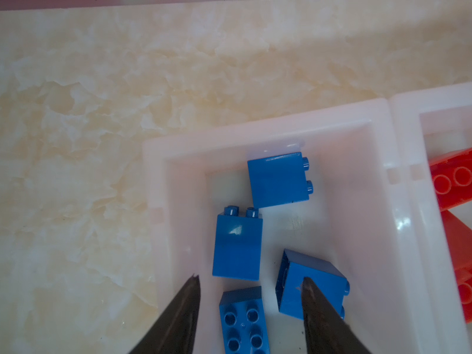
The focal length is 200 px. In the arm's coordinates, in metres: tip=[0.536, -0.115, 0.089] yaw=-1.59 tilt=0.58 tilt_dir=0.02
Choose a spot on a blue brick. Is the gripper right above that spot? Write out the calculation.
Blue brick: at (239, 230)
Where the gripper would land: (252, 261)
Offset right in the picture ≈ -0.008 m
Offset up in the picture ≈ 0.019 m
Picture right, in the arm's axes = (cos(yaw), sin(yaw)) = (cos(-1.59), sin(-1.59)) = (-0.019, -1.000)
Picture up, in the arm's axes = (-sin(yaw), cos(yaw)) = (1.000, -0.019)
Move = offset right × picture right + offset up × picture up = -0.008 × (-0.019, -1.000) + 0.019 × (1.000, -0.019) = (0.019, 0.008) m
New position = tip + move = (0.536, -0.115) + (0.019, 0.008) = (0.555, -0.107) m
Length of the move = √(0.019² + 0.008²) = 0.021 m
Lined up (within 0.02 m)? 0.021 ≥ 0.02, so no
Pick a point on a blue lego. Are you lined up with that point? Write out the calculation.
Blue lego: at (276, 173)
Where the gripper would land: (252, 261)
Offset right in the picture ≈ 0.017 m
Offset up in the picture ≈ 0.054 m
Picture right, in the arm's axes = (cos(yaw), sin(yaw)) = (cos(-1.59), sin(-1.59)) = (-0.019, -1.000)
Picture up, in the arm's axes = (-sin(yaw), cos(yaw)) = (1.000, -0.019)
Move = offset right × picture right + offset up × picture up = 0.017 × (-0.019, -1.000) + 0.054 × (1.000, -0.019) = (0.054, -0.018) m
New position = tip + move = (0.536, -0.115) + (0.054, -0.018) = (0.590, -0.133) m
Length of the move = √(0.054² + (-0.018)²) = 0.057 m
Lined up (within 0.02 m)? 0.057 ≥ 0.02, so no
